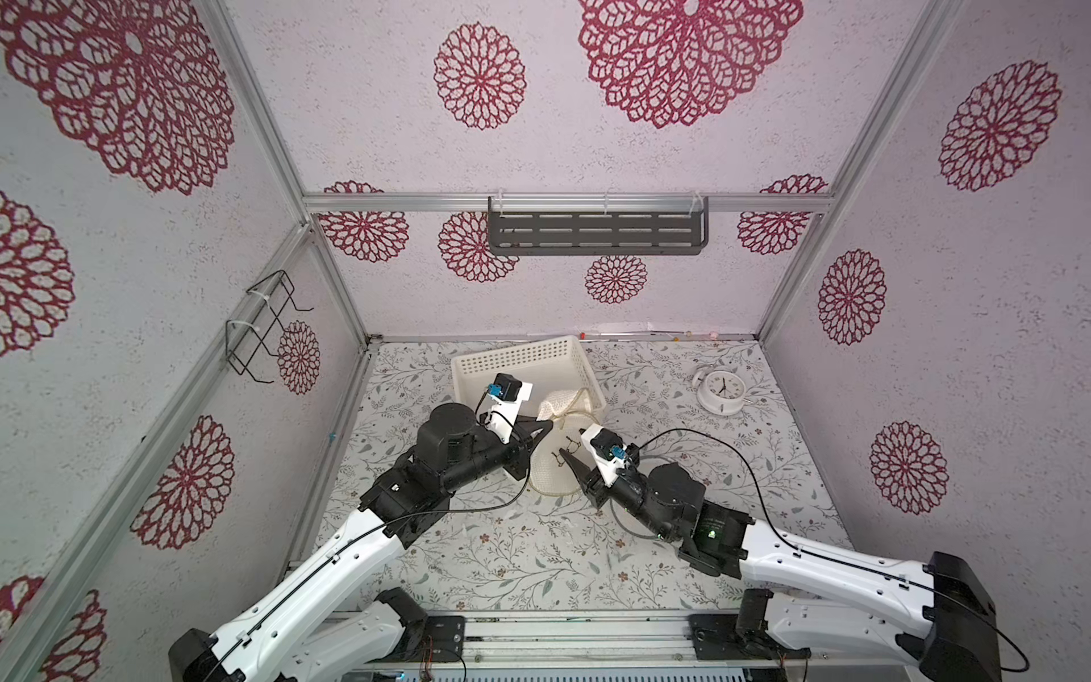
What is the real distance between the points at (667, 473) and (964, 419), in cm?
54.8
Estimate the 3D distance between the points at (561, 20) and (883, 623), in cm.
100.0
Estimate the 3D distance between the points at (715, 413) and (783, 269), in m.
0.433
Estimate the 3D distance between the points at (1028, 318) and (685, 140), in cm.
62.9
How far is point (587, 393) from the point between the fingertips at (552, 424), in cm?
9.4
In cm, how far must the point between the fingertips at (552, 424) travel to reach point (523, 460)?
10.8
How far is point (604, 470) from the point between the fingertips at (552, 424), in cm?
12.5
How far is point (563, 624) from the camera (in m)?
0.782
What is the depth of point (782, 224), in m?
1.033
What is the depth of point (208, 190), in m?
0.705
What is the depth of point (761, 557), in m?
0.505
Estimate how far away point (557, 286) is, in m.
1.165
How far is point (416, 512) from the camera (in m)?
0.490
